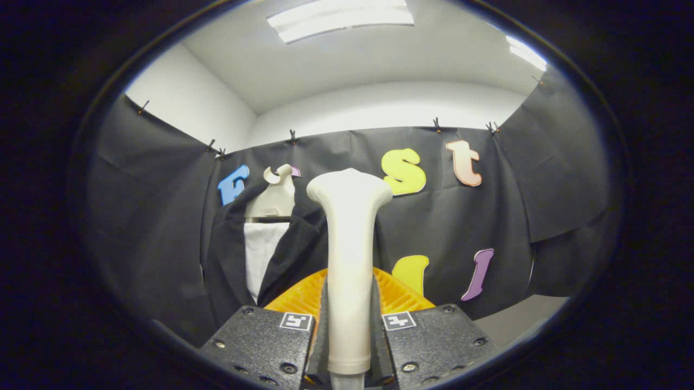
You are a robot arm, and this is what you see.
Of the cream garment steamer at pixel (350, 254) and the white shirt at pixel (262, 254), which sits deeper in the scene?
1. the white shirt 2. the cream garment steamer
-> 1
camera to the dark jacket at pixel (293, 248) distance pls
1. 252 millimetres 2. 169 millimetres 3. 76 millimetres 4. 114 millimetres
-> 1
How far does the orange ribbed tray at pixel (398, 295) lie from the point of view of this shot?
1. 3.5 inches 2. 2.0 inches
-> 1
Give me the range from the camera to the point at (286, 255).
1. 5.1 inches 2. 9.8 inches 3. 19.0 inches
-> 2
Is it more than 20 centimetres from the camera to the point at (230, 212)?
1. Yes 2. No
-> 1
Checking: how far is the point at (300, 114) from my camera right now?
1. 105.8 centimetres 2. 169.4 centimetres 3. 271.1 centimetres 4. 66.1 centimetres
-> 2
